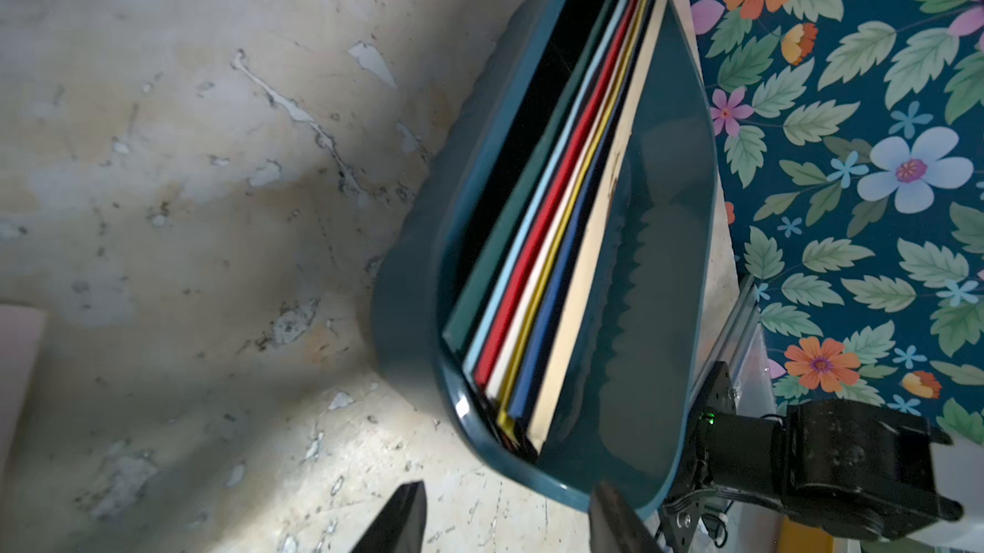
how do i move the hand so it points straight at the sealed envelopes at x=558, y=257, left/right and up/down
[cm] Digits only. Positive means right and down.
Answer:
[1.4, -4.6]
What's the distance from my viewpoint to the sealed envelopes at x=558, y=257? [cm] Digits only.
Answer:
11.3
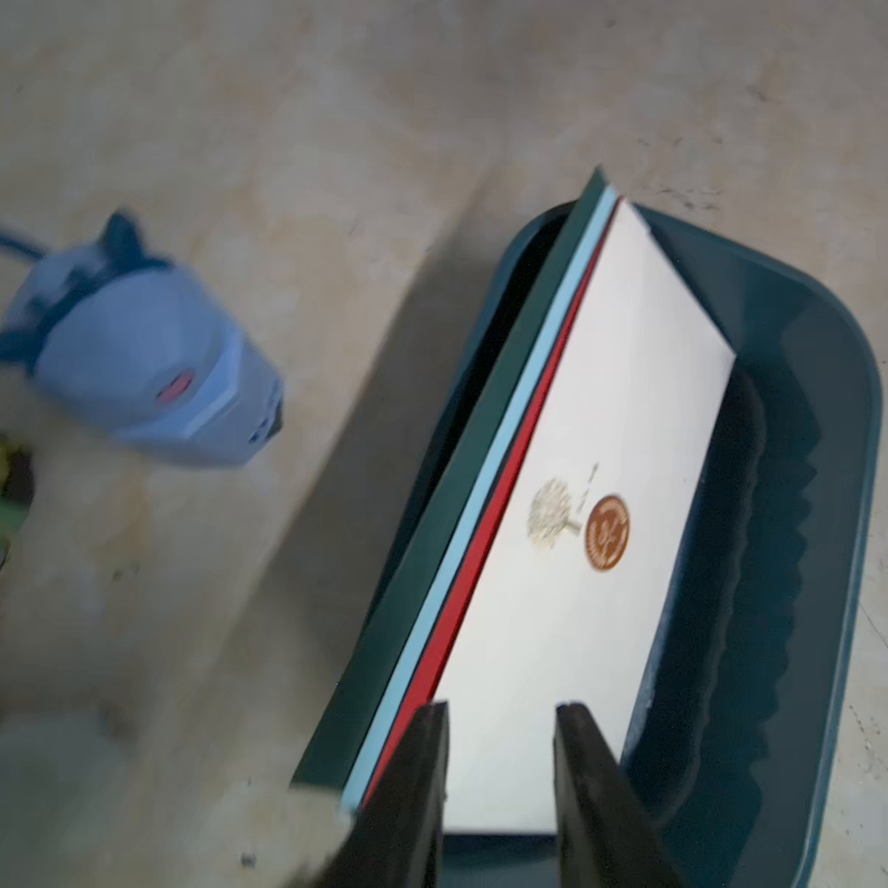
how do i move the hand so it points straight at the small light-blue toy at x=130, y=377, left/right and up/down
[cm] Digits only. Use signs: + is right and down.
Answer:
[-11.7, -3.6]
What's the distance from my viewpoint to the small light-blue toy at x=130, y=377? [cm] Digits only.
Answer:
15.3
